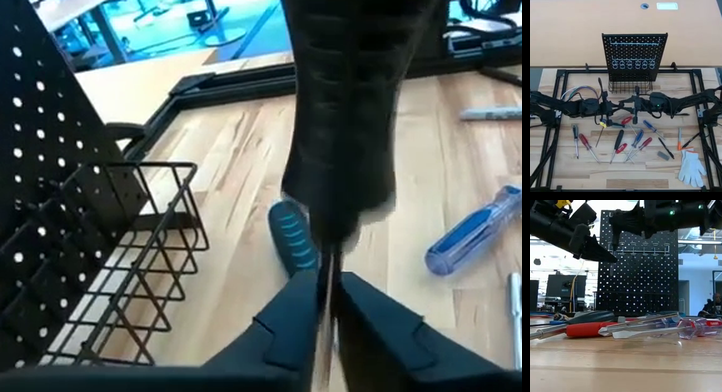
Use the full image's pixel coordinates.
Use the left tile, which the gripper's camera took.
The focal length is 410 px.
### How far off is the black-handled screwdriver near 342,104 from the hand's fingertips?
Approx. 5.3 centimetres

